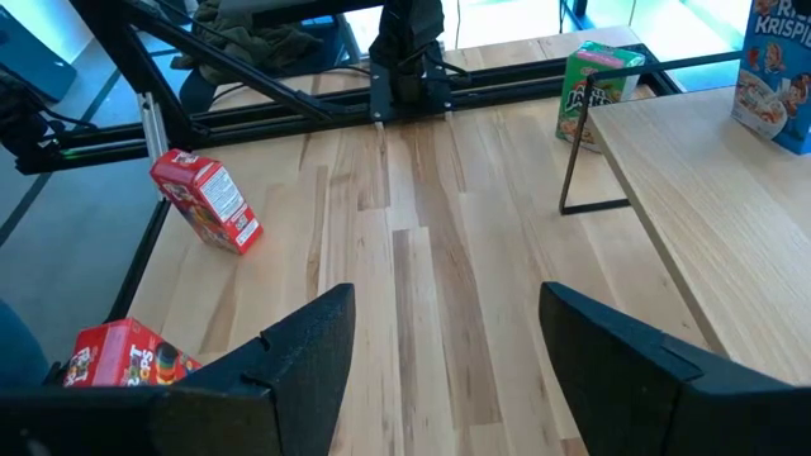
how do i move the hand so it points straight at the blue box seen at x=773, y=69, left/right and up/down
Answer:
0.256 m to the right and 0.060 m up
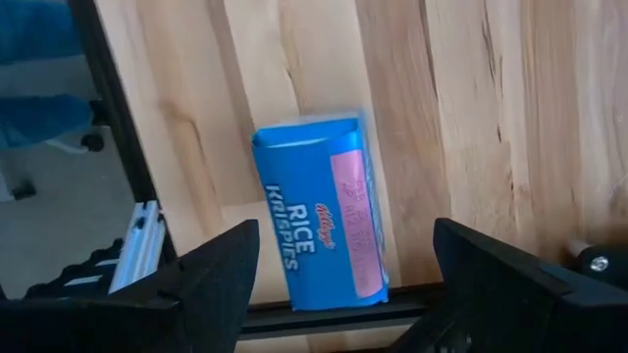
how do i move the hand so it points straight at the glossy blue cardboard cereal box seen at x=322, y=212, left/right and up/down
Answer:
0.010 m to the left and 0.005 m up
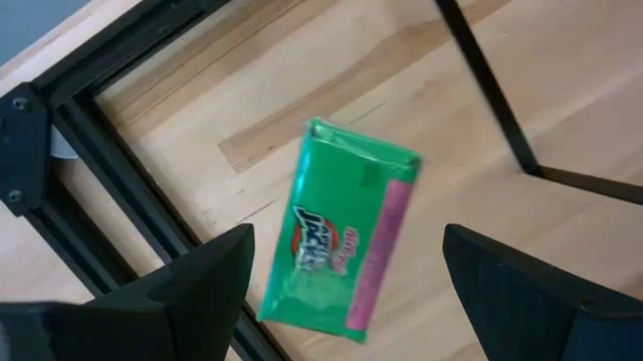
how do i move the hand so it points straight at the box seen at x=340, y=237, left/right and up/down
Answer:
0.005 m to the left and 0.004 m up
